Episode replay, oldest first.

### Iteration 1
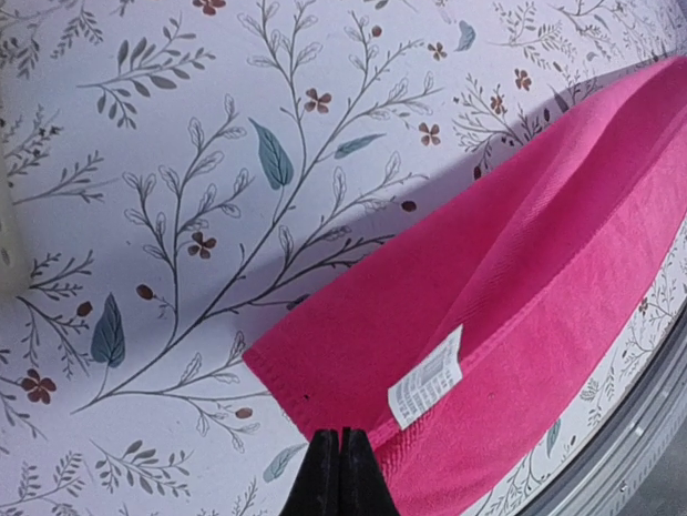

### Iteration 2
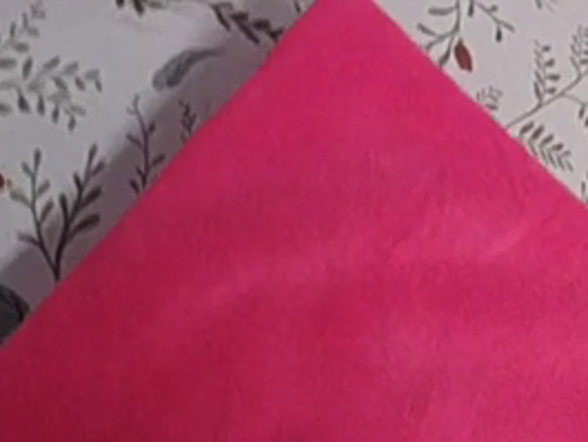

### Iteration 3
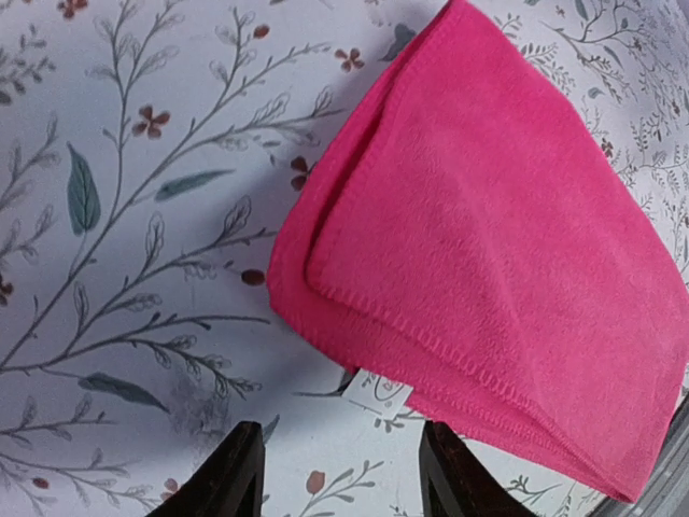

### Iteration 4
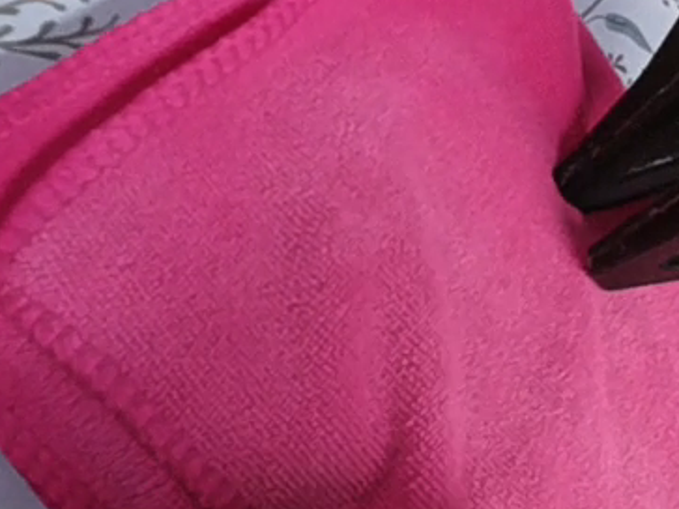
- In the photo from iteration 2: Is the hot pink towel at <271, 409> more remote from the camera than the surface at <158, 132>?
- No.
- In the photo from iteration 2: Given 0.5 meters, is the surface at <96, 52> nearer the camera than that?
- Yes.
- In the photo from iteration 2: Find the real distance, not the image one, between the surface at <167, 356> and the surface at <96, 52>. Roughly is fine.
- 0.09 meters.
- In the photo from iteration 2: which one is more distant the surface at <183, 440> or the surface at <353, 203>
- The surface at <353, 203>.
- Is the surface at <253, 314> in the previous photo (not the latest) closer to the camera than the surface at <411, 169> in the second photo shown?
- Yes.
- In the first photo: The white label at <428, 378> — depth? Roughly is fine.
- 0.10 meters.
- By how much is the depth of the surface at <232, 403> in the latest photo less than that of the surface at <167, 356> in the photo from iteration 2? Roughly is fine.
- 0.06 meters.
